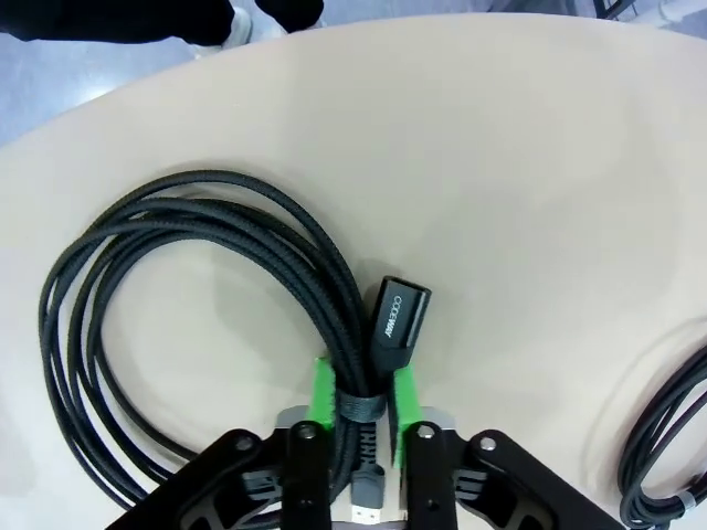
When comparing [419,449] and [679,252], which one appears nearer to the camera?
[419,449]

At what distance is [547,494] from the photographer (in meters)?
0.07

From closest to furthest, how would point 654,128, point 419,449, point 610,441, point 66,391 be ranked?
point 419,449
point 654,128
point 66,391
point 610,441

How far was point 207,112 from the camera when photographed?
0.418 ft

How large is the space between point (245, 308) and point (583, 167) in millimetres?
141

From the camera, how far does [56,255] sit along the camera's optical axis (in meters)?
0.14

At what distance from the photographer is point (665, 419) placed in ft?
0.52

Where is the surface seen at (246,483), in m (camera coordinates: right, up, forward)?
(-0.026, -0.051, 0.086)

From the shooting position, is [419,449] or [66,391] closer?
[419,449]

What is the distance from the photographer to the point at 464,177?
0.13m

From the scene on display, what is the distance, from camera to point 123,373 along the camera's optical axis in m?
0.16

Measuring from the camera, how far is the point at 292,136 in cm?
13.0

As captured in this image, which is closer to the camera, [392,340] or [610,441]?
[392,340]

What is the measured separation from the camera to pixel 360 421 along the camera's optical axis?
0.14m

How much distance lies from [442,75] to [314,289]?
3.40 inches

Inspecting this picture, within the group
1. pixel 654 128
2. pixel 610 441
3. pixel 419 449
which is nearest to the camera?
pixel 419 449

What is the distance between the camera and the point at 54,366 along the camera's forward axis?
14.4 centimetres

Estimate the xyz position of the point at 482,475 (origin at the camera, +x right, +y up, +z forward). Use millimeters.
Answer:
(32, -50, 87)

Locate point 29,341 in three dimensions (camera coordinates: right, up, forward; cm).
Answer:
(-16.9, -3.5, 15.5)

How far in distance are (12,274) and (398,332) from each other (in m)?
0.19

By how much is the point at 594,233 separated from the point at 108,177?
194mm

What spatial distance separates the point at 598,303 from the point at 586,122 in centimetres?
7.4

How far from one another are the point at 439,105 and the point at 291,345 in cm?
10.4
